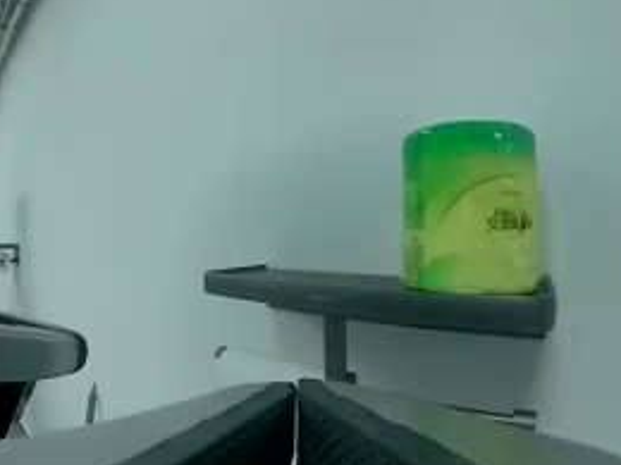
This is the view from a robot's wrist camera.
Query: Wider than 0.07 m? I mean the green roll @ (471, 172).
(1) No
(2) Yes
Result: 2
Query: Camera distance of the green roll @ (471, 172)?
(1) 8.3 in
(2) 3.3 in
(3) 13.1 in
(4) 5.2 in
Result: 1
